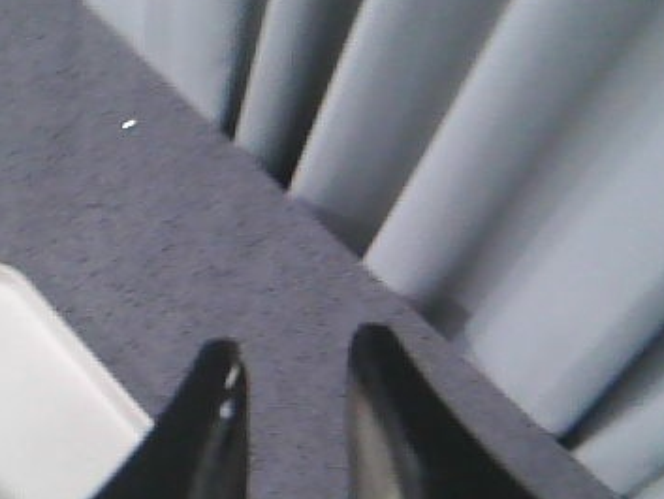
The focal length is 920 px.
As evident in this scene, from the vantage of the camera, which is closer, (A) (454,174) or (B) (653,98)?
(B) (653,98)

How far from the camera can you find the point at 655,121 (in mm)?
504

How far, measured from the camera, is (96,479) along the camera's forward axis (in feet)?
1.75

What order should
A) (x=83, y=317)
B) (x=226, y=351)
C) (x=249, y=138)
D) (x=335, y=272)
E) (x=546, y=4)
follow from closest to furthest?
(x=226, y=351) → (x=546, y=4) → (x=83, y=317) → (x=335, y=272) → (x=249, y=138)

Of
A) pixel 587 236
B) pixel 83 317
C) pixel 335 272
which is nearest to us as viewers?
pixel 587 236

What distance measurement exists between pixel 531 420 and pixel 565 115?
21.6 cm

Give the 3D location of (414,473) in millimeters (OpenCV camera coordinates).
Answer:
(7, 19, 82)

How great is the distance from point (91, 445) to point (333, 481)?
0.478 feet

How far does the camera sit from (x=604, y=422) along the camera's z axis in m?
0.63

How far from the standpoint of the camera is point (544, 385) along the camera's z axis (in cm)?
62.8

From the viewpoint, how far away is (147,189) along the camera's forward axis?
26.60 inches

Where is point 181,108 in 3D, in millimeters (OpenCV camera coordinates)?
(-121, -113, 735)

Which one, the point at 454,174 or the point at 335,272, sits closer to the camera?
the point at 454,174

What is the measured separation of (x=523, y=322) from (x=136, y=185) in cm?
29.0

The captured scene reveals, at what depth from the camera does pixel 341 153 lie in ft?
2.23

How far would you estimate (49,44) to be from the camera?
2.418ft

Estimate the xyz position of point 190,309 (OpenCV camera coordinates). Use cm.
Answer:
(-9.4, 4.0, 62.4)

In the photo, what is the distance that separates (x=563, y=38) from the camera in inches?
19.88

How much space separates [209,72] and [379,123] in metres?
0.15

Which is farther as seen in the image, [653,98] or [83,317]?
[83,317]

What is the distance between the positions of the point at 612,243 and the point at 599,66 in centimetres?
10.1

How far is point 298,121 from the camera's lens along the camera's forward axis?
2.344 feet

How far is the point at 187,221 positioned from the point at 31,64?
191mm
